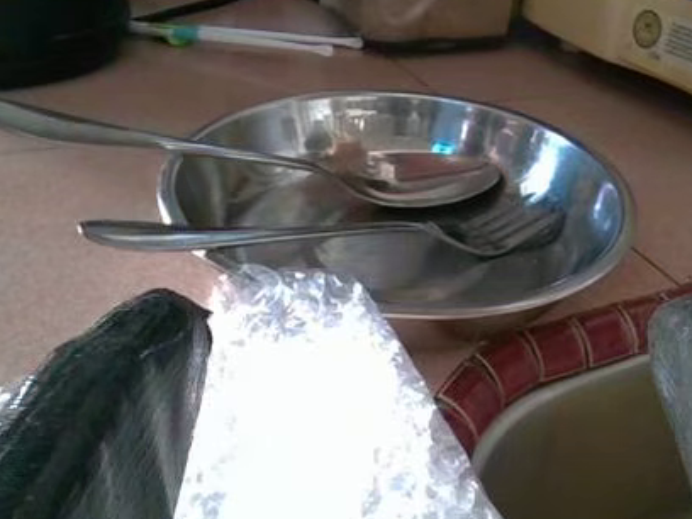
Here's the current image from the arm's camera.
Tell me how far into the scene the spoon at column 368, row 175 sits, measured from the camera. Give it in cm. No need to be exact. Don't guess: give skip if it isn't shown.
Approx. 28 centimeters
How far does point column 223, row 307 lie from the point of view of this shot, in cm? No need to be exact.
Approx. 17 centimeters
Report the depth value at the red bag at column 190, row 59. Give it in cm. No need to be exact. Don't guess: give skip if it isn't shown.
skip
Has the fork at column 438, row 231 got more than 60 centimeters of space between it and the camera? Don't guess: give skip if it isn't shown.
No
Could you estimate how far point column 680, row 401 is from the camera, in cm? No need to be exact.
Approx. 9 centimeters
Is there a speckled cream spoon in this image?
No
